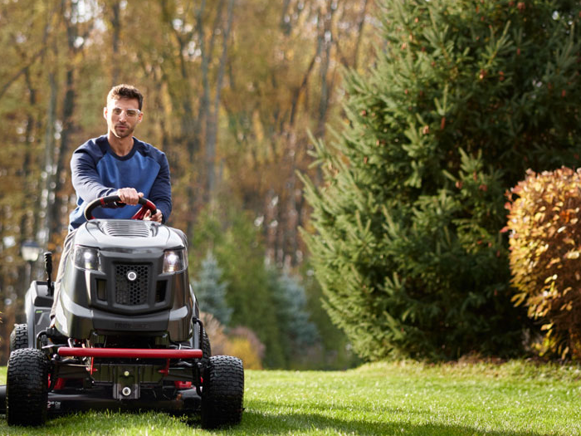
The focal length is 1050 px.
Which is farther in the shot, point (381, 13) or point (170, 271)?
point (381, 13)

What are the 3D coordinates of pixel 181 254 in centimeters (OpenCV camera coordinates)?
(-57, 19, 549)

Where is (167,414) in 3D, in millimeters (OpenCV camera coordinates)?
(-732, 1171, 6246)

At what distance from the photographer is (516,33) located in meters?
12.7

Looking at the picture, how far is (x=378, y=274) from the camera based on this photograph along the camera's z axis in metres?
13.3

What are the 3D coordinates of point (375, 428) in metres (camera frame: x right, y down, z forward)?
(0.51, 1.26, 6.23)

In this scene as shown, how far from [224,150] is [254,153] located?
4.15 feet

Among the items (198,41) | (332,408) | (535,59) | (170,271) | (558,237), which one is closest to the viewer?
(170,271)

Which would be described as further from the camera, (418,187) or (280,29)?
(280,29)

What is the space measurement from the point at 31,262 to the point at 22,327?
16031 mm

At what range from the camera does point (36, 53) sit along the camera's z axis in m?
31.7

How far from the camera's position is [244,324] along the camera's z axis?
3107cm

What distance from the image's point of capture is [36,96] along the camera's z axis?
107 feet

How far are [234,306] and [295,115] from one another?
10069mm

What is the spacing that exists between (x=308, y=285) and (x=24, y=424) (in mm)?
31364

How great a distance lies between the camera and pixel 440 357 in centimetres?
1316

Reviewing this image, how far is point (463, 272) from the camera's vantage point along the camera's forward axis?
12571 mm

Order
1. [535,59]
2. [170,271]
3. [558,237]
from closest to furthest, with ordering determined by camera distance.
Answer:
[170,271]
[558,237]
[535,59]

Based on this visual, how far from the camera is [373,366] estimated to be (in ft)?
45.6

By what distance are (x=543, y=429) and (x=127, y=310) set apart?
2751 mm

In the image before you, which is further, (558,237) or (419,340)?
(419,340)

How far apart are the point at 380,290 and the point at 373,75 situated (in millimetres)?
2833

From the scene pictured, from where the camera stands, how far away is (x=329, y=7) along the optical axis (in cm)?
3622
